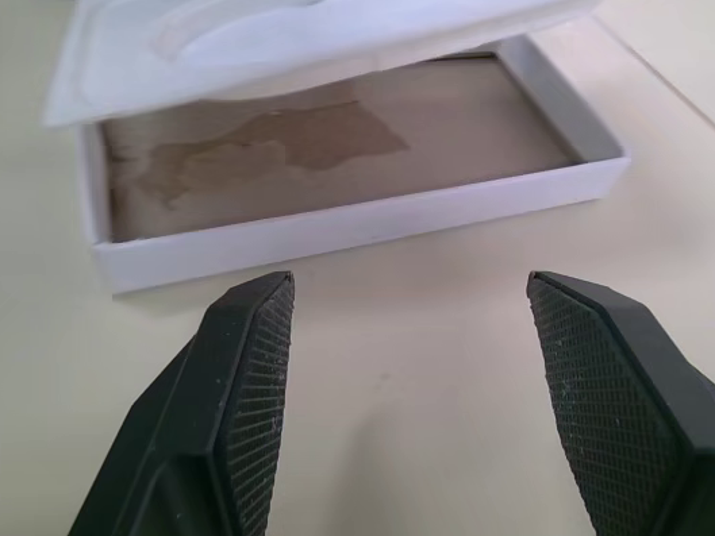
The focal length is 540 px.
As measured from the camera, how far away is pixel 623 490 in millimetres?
67

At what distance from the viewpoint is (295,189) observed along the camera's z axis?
0.673 ft

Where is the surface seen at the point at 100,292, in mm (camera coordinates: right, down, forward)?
(-83, 8, 173)

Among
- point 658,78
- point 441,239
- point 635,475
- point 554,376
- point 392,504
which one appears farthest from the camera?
point 658,78

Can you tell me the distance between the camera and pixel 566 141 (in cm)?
24.4

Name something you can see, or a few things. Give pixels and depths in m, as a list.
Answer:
- white box (346, 222): 0.180 m

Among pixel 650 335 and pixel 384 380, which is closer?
pixel 650 335

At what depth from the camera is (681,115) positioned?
0.931 feet

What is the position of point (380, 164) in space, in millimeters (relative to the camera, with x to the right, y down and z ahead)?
(10, -43, 220)

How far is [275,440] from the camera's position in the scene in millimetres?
79

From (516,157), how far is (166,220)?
15.0 cm

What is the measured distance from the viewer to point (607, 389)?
0.07 meters

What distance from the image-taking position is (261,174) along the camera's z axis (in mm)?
208

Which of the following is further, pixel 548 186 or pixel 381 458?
pixel 548 186

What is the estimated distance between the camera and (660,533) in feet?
0.20

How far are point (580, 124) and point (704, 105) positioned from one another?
0.11 meters
